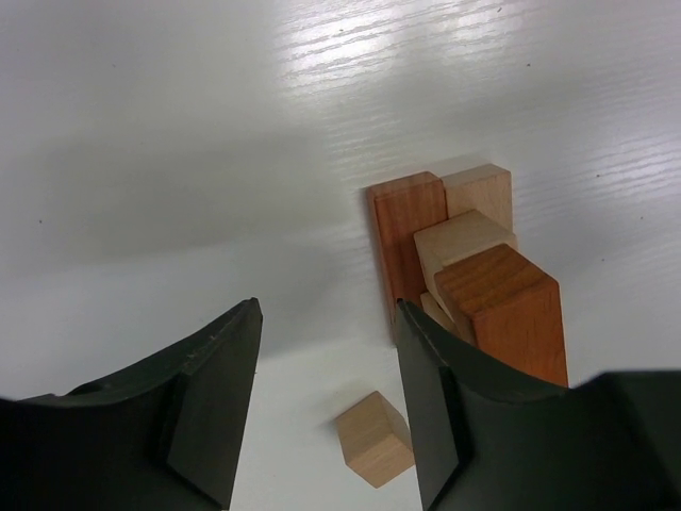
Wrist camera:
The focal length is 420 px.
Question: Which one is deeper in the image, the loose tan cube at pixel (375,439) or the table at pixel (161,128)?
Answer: Out of the table at pixel (161,128) and the loose tan cube at pixel (375,439), the one further from the camera is the loose tan cube.

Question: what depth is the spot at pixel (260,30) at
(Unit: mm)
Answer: The camera is separated from the spot at pixel (260,30) by 144 mm.

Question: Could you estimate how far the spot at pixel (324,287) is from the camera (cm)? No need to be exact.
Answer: The spot at pixel (324,287) sits 19 cm from the camera.

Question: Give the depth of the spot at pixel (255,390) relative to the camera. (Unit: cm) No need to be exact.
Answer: The distance from the camera to the spot at pixel (255,390) is 21 cm.

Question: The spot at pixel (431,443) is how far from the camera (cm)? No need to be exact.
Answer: The distance from the camera to the spot at pixel (431,443) is 9 cm.

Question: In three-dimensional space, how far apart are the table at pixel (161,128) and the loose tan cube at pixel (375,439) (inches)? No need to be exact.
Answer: The direct distance between the table at pixel (161,128) and the loose tan cube at pixel (375,439) works out to 7 in.

